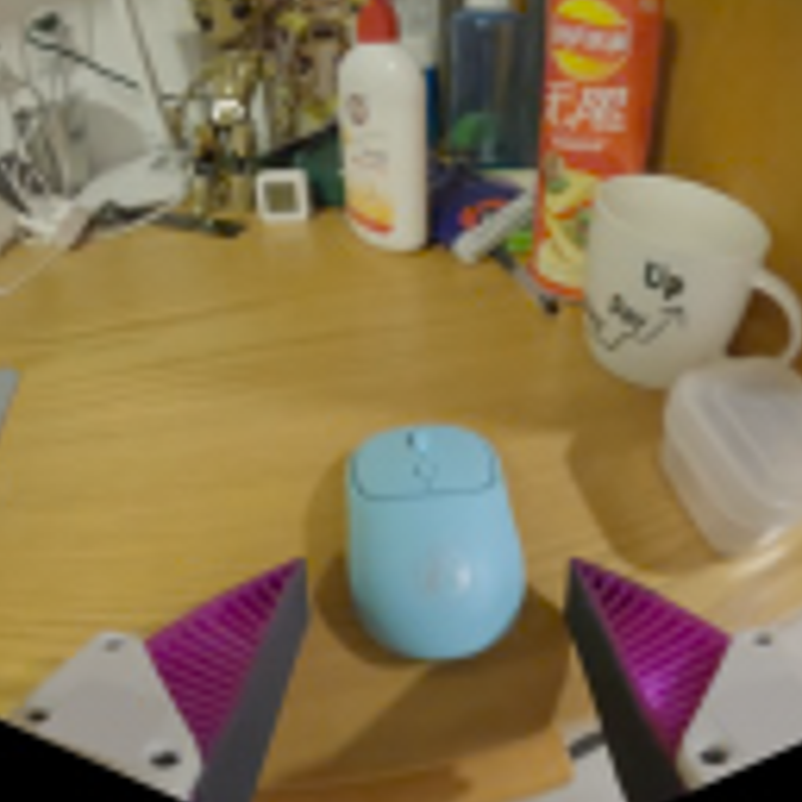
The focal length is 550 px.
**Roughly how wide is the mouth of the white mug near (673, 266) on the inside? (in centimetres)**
8.6

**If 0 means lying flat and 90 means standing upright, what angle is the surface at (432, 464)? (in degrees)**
9

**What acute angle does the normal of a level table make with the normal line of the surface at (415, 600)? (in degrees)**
13

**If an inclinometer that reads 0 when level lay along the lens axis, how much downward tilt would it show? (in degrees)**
45

